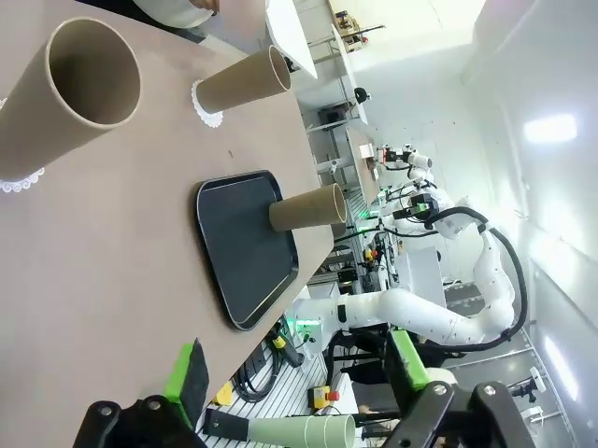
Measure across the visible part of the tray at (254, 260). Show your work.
Real span ≈ 26.0 cm
Edges: (229, 177), (267, 310)
Apparent span = sqrt((267 - 229)^2 + (310 - 177)^2) = 138 px
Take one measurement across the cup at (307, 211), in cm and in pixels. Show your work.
Real span ≈ 7.0 cm
Edges: (305, 193), (309, 226)
Apparent span = sqrt((309 - 305)^2 + (226 - 193)^2) = 33 px
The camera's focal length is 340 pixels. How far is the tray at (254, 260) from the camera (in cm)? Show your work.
Distance = focal length * real span / apparent span = 340 * 26.0 / 138 = 64.1 cm
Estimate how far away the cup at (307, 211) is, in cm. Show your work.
Distance = focal length * real span / apparent span = 340 * 7.0 / 33 = 72.1 cm
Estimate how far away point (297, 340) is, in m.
1.047
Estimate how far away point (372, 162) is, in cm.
292.1
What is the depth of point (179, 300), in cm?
43.7
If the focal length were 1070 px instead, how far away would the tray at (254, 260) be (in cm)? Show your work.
Distance = focal length * real span / apparent span = 1070 * 26.0 / 138 = 201.6 cm
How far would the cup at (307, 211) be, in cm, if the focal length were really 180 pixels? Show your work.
Distance = focal length * real span / apparent span = 180 * 7.0 / 33 = 38.2 cm
